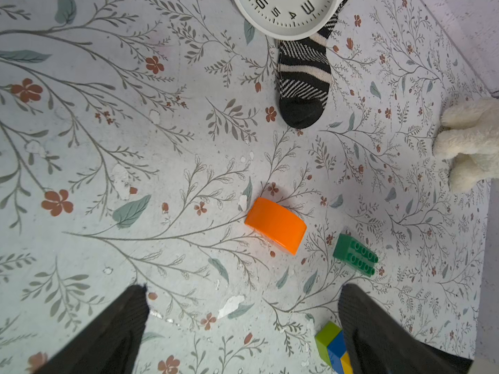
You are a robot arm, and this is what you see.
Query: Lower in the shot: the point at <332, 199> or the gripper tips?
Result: the gripper tips
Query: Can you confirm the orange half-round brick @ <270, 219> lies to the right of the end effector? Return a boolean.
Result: true
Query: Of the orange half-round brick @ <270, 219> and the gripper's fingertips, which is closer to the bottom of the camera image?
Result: the gripper's fingertips
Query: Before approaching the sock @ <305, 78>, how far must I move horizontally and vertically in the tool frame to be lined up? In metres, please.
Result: right: 0.065m, up: 0.050m
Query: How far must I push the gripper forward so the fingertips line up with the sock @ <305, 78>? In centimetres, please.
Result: about 21.9cm
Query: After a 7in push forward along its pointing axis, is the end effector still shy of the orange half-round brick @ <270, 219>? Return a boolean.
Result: false
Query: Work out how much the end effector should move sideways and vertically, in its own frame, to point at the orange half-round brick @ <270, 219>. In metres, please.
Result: right: 0.021m, down: 0.061m
